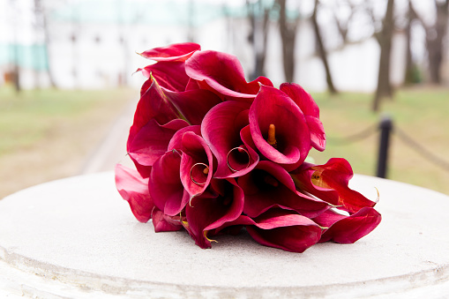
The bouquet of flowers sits 58 centimeters from the camera.
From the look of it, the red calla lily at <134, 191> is 64 centimeters from the camera.
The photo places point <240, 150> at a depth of 57 centimeters.
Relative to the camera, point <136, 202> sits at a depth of 64 centimeters.
